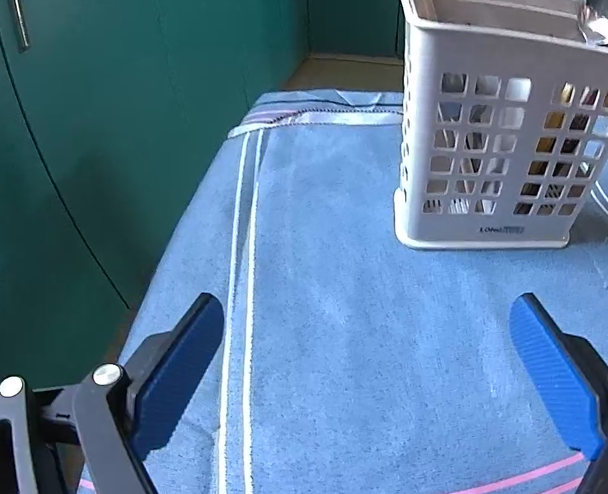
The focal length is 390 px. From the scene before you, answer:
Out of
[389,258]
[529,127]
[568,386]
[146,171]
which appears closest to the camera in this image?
[568,386]

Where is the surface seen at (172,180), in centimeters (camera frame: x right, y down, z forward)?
(-31.0, -14.6, 85.4)

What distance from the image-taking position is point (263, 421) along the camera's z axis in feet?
0.617

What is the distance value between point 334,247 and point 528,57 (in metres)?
0.174

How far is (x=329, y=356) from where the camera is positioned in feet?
0.696

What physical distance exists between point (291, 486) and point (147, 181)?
2.373 feet

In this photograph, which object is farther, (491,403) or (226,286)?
(226,286)

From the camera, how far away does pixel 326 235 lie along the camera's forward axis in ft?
0.902

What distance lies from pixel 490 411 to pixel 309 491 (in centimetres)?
10.3

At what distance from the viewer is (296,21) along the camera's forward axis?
142.9 cm

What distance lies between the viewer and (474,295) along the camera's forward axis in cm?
22.9

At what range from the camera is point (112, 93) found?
593 mm

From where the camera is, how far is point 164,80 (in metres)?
0.732

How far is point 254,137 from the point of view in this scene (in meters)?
0.357

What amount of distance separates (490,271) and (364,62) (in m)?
1.658

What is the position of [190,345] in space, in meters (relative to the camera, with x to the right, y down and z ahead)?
(-0.030, 0.026, 0.096)

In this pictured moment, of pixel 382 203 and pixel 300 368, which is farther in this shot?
pixel 382 203

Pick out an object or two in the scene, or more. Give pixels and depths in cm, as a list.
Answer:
- blue striped cloth (365, 356): 21.1 cm
- spoon (602, 6): 14.7 cm
